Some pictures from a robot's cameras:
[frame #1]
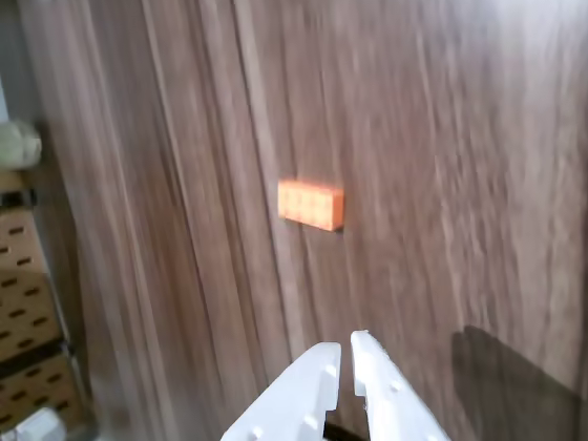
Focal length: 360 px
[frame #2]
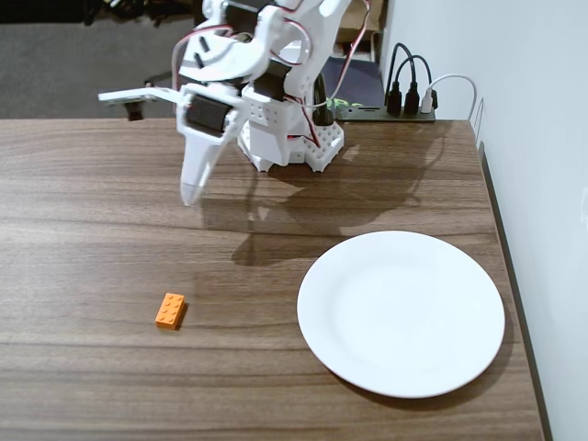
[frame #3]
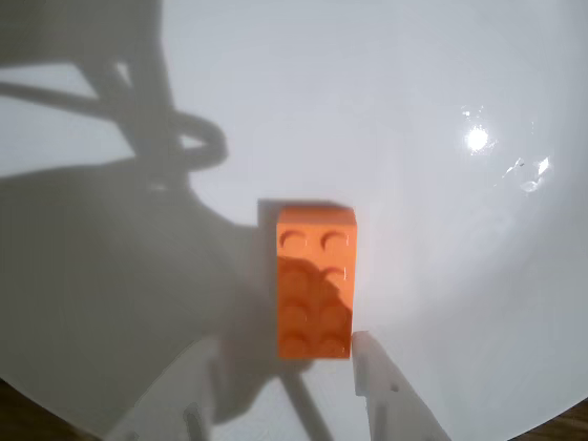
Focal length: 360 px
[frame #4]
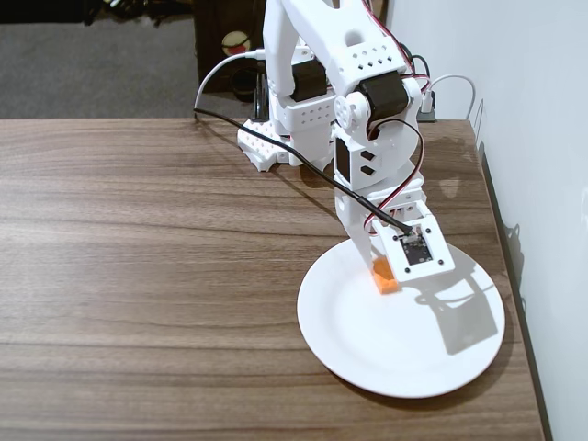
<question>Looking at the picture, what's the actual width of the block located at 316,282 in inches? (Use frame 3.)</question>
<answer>Around 0.7 in.</answer>
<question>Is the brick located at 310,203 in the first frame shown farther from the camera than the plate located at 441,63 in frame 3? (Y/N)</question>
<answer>Y.</answer>
